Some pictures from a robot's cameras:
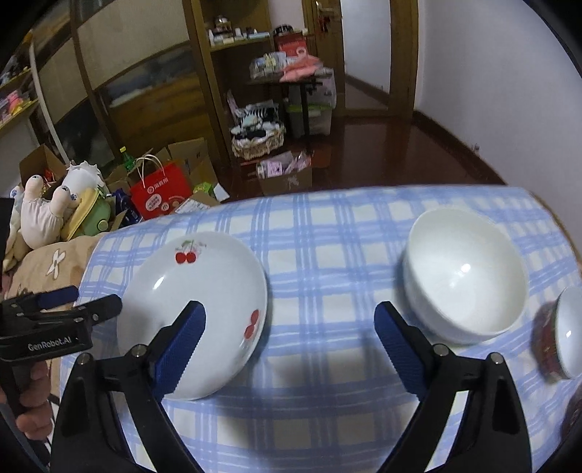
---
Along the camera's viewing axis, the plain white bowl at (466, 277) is 0.178m out.
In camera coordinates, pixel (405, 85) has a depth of 1.348m.
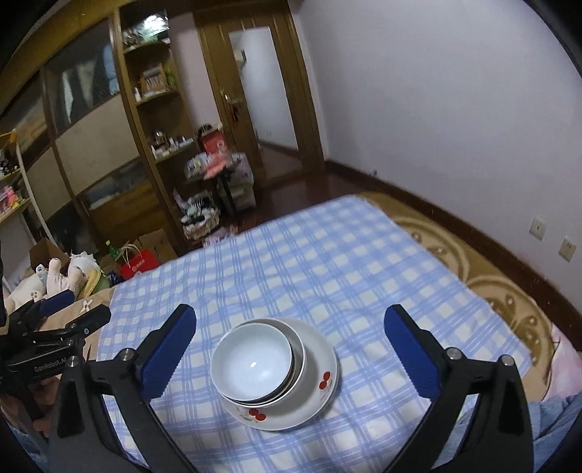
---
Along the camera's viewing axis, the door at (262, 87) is 2.115m out.
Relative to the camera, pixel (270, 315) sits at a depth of 0.403m.
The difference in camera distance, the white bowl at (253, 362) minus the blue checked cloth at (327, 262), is -0.220m.
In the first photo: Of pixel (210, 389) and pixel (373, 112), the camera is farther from pixel (373, 112).
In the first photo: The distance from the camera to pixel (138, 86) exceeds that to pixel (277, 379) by 0.636m.
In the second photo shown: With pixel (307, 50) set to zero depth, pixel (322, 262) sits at -1.117m.
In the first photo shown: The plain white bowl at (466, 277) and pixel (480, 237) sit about 0.044m from each other.
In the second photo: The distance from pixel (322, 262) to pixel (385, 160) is 1.358m.
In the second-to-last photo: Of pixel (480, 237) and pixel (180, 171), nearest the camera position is pixel (480, 237).
